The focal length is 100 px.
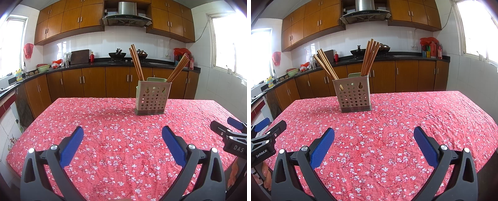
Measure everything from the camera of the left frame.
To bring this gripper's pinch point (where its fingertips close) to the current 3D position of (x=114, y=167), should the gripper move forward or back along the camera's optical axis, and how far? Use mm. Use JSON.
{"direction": "forward", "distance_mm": 51}

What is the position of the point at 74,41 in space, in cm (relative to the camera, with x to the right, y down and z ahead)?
(-108.8, -132.6, 158.5)

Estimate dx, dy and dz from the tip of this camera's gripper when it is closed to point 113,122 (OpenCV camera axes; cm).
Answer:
(-3.4, 4.3, 20.9)

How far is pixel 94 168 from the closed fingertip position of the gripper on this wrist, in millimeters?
145

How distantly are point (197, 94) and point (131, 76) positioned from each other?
61.87 inches

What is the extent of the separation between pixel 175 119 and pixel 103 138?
0.974 ft

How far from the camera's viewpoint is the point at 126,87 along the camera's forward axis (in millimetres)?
1548

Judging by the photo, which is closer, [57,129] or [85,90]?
[57,129]

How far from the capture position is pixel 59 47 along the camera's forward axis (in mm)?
1592

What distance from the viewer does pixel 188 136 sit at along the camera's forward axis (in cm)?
25.7

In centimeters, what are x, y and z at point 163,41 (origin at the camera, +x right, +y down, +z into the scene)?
(94.3, -136.3, 174.5)

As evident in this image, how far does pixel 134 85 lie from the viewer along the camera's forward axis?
1.554m

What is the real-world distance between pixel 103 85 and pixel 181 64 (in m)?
1.339

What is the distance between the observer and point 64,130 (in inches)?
10.79

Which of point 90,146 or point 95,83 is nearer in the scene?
point 90,146

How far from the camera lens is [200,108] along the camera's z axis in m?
0.431

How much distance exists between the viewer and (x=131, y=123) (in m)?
0.338

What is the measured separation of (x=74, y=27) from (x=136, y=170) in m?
2.015

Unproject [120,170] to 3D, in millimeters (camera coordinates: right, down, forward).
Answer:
(-5, 158, 174)

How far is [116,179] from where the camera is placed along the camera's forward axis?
0.153 m

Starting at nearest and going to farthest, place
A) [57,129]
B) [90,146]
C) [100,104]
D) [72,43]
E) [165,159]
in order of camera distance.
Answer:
1. [165,159]
2. [90,146]
3. [57,129]
4. [100,104]
5. [72,43]

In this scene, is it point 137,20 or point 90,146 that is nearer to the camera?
point 90,146

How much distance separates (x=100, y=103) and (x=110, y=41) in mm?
1754

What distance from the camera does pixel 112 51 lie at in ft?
5.861

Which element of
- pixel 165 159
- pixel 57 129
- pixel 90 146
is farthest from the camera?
pixel 57 129

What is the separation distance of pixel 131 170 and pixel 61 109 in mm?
412

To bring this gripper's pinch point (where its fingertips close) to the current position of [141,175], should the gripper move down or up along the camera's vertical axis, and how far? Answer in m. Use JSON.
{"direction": "down", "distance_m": 0.131}
